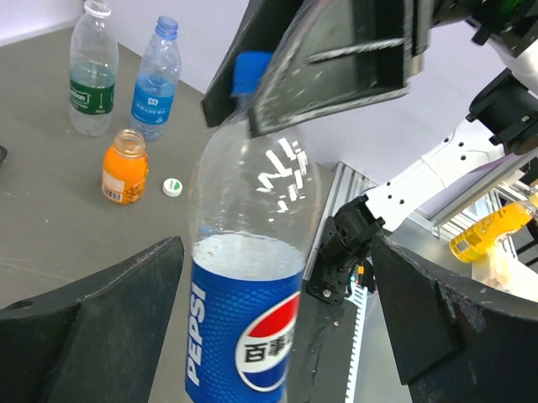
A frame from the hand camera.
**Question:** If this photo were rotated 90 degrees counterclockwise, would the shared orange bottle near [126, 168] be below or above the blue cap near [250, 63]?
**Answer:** below

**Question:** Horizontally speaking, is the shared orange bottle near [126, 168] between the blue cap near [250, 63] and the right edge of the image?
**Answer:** no

